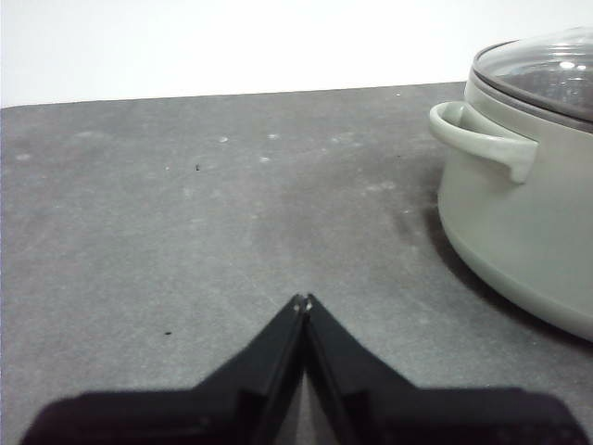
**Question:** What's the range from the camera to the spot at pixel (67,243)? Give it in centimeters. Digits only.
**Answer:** 36.2

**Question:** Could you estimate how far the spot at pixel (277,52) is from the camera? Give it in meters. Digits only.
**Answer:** 0.706

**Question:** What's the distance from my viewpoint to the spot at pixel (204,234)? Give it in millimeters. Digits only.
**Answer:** 371

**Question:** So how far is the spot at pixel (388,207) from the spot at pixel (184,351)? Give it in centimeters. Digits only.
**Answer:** 23.2

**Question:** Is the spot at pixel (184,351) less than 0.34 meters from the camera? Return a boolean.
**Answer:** True

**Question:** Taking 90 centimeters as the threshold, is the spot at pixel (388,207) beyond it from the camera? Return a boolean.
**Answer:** False

